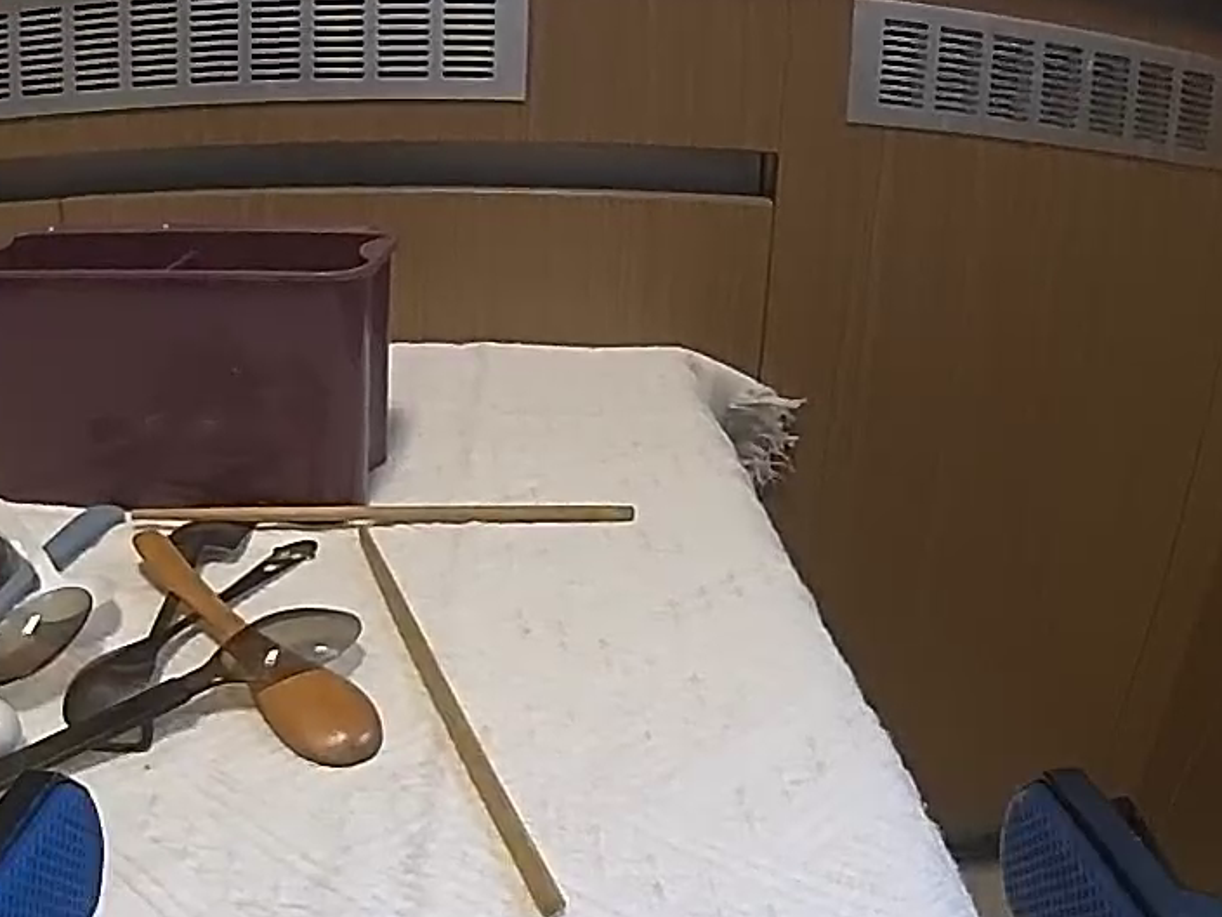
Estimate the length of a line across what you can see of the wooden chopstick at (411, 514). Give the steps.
True size ~ 20.8 cm
Edges: (129, 514), (634, 514)
Size in the image = 634 - 129 = 505 px
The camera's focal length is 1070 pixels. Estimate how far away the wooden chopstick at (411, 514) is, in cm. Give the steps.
Distance = focal length * true size / size in the image = 1070 * 20.8 / 505 = 44.1 cm
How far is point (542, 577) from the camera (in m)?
0.395
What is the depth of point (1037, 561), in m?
0.736
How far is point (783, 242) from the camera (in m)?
0.633
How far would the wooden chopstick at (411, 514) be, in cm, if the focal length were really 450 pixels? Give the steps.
Distance = focal length * true size / size in the image = 450 * 20.8 / 505 = 18.5 cm
